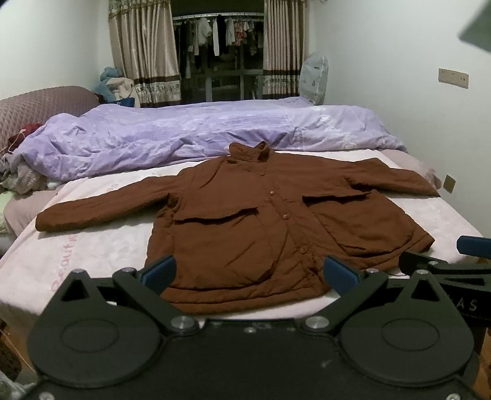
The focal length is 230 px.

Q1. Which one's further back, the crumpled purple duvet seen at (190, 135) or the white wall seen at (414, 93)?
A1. The white wall

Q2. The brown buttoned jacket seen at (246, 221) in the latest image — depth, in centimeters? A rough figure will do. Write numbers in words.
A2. Forty-eight centimetres

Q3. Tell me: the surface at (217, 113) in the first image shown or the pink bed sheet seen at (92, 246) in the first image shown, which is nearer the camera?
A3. The pink bed sheet seen at (92, 246) in the first image shown

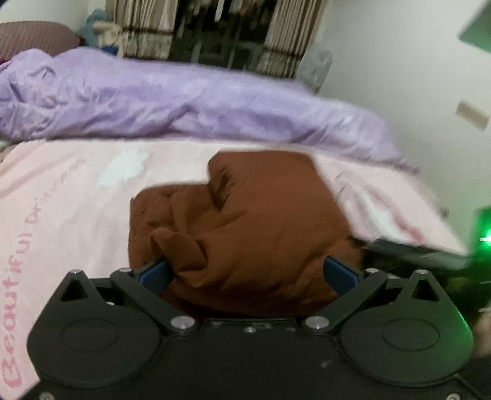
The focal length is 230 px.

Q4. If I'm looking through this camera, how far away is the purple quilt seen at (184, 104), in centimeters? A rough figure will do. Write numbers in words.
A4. Fifty-six centimetres

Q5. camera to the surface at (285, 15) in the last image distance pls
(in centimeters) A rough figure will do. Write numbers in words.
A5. One hundred ninety-four centimetres

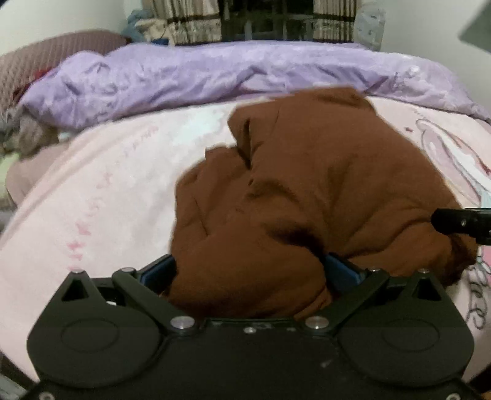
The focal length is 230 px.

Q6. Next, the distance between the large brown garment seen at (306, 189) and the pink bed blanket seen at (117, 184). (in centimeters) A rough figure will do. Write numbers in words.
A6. Thirty centimetres

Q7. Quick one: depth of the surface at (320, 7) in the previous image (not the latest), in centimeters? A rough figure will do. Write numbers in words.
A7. One hundred ninety-two centimetres

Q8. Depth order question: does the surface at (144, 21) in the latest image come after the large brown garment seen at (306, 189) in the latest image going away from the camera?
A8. Yes

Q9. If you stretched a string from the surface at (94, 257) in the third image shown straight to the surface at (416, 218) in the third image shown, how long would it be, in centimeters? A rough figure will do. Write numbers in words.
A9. Thirty-one centimetres

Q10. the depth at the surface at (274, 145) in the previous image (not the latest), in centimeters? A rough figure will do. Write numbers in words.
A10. Sixty-three centimetres

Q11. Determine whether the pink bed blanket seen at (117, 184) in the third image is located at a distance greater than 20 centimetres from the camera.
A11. Yes

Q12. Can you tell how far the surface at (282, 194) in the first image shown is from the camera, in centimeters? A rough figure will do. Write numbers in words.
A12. Fifty-seven centimetres

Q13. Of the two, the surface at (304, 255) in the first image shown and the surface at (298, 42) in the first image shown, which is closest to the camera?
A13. The surface at (304, 255) in the first image shown

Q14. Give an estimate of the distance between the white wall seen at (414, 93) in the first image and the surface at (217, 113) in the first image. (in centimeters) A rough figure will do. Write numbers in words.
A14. One hundred thirty-six centimetres

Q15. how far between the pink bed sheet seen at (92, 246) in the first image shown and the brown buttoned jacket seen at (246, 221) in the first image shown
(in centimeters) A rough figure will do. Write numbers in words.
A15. Thirty-five centimetres

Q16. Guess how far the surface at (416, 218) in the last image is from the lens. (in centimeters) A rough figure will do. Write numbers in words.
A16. Thirteen centimetres

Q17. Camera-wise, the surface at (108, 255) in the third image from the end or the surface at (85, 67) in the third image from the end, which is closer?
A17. The surface at (108, 255) in the third image from the end

